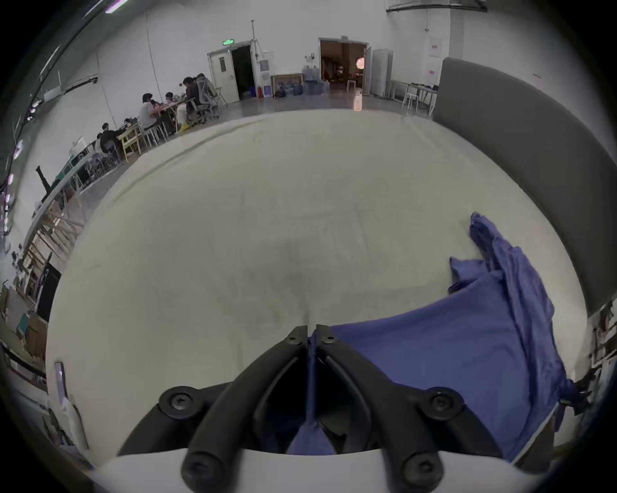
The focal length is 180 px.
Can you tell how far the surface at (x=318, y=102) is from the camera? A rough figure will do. I'd say 347 cm.
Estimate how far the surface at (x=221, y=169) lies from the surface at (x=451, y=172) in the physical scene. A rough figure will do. It comes to 67 cm.
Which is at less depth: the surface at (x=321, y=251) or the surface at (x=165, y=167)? That's the surface at (x=321, y=251).
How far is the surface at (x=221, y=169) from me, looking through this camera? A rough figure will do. Close to 43 cm.
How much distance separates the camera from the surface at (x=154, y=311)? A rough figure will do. Roughly 20 cm.
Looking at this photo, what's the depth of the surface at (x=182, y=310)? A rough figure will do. Maybe 21 cm.
